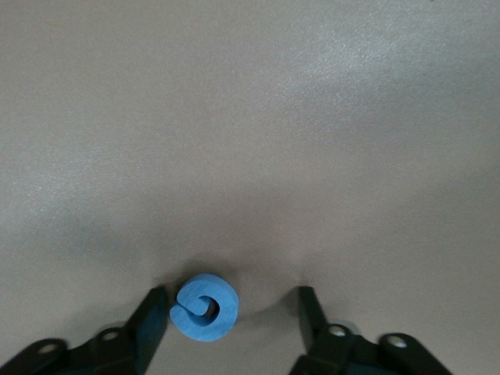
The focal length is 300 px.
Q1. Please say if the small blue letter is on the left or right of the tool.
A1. The small blue letter? left.

